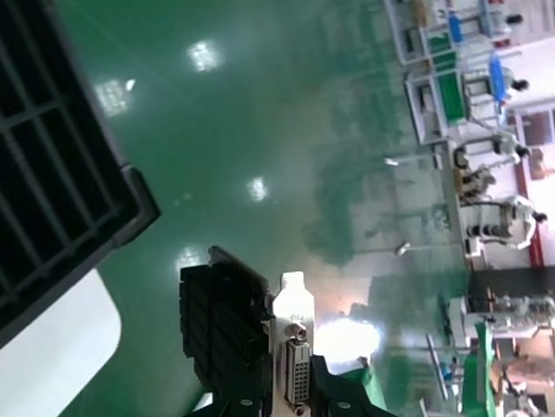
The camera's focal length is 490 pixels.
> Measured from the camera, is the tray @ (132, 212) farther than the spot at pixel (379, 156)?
No.
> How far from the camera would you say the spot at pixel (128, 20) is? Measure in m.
1.84 m.
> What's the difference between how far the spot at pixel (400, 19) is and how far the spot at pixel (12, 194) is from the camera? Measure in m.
6.23 m.
